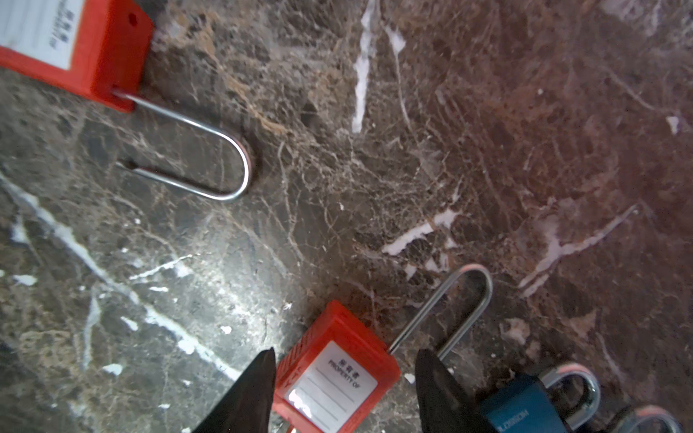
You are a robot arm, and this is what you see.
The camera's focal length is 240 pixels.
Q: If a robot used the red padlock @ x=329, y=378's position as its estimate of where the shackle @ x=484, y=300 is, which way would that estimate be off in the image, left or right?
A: Left.
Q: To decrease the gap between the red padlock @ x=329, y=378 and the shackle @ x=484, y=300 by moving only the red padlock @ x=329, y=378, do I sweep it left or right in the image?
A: Right.
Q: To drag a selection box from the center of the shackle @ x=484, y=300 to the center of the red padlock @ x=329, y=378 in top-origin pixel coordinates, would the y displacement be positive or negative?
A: Positive.
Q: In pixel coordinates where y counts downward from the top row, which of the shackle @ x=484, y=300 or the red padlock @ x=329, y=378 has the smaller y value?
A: The shackle.
